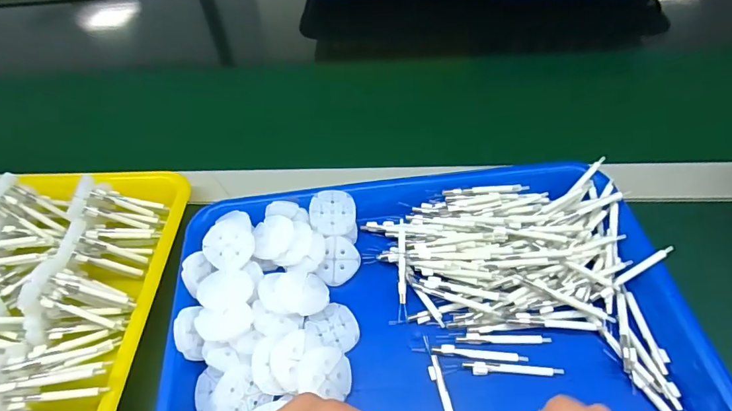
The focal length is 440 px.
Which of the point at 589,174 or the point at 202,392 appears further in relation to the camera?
the point at 589,174

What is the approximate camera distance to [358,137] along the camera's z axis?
908 mm

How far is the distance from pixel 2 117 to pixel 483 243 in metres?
0.895

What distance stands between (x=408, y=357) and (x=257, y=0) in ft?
7.415

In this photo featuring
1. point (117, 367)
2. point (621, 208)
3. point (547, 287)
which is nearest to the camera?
point (117, 367)

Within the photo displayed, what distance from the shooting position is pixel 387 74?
0.821 meters

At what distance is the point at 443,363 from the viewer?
11.25 inches

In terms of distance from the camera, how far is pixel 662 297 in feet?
0.977

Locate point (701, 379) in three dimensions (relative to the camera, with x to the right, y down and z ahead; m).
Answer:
(0.194, 0.101, 0.269)

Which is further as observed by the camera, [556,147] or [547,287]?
[556,147]

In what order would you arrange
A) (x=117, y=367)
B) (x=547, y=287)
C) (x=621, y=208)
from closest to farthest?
1. (x=117, y=367)
2. (x=547, y=287)
3. (x=621, y=208)

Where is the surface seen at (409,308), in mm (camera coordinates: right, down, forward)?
(30, 72, 309)

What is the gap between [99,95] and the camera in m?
1.013

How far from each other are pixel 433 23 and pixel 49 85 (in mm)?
808

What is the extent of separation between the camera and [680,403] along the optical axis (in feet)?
0.892

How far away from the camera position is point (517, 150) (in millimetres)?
851

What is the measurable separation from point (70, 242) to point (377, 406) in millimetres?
233

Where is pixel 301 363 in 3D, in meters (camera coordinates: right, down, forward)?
(-0.040, 0.096, 0.264)

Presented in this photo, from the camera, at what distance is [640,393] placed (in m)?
0.275

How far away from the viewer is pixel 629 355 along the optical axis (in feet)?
0.940

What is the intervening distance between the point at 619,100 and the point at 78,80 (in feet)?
3.581

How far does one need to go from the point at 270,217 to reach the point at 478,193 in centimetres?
16.2

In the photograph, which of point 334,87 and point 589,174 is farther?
point 334,87
